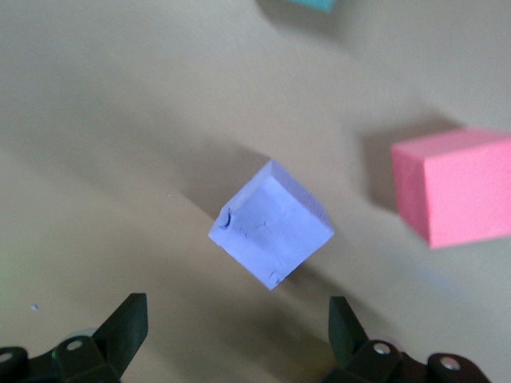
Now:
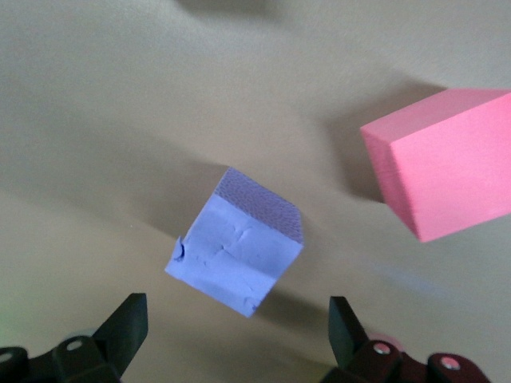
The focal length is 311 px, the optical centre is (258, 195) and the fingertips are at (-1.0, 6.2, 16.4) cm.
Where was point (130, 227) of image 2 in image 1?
[168, 195]
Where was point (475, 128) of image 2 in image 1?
[490, 160]
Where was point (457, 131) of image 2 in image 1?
[476, 160]
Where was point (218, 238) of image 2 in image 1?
[263, 214]
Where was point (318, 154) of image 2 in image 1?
[350, 162]
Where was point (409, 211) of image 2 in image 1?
[426, 219]
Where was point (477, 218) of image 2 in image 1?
[480, 233]
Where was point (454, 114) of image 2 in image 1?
[477, 146]
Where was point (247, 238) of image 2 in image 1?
[288, 219]
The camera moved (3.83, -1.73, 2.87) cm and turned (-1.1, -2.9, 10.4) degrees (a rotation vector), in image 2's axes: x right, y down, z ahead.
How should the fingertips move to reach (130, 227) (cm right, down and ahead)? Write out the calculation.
Match in image 1: (168, 195)
Lens distortion: small
With the camera's turn undone = (168, 195) rotated by (1.1, 2.9, -10.4) degrees = (186, 204)
Disparity in x = 186 - 130 = 56 px
Pixels from centre = 186 - 258 = -72 px
Depth = (focal length * move right - pixels from centre * move ahead) / disparity = (311 * 3.83 - (-72) * 2.87) / 56 = (1191.13 - (-206.64)) / 56 = 1397.77 / 56 = 25.0 cm
Right of the camera = (x - centre x) * depth / focal length = (130 - 258) * 25.0 / 311 = -10.3 cm
Down from the camera = (y - centre y) * depth / focal length = (227 - 195) * 25.0 / 311 = 2.6 cm
Offset = (right, down, depth) - fingertips = (-10.3, 2.6, 25.0) - (-1.0, 6.2, 16.4) = (-9.3, -3.6, 8.6) cm
Would the fingertips close on that exact spot? no
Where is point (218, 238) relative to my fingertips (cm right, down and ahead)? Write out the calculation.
Match in image 1: (263, 214)
Lens distortion: small
With the camera's turn undone = (263, 214) rotated by (1.1, 2.9, -10.4) degrees = (281, 205)
Disparity in x = 281 - 218 = 63 px
Pixels from centre = 281 - 258 = 23 px
Depth = (focal length * move right - pixels from centre * move ahead) / disparity = (311 * 3.83 - 23 * 2.87) / 63 = (1191.13 - 66.01) / 63 = 1125.12 / 63 = 17.9 cm
Right of the camera = (x - centre x) * depth / focal length = (218 - 258) * 17.9 / 311 = -2.3 cm
Down from the camera = (y - centre y) * depth / focal length = (238 - 195) * 17.9 / 311 = 2.5 cm
Offset = (right, down, depth) - fingertips = (-2.3, 2.5, 17.9) - (-1.0, 6.2, 16.4) = (-1.3, -3.7, 1.5) cm
Would the fingertips close on that exact spot? no
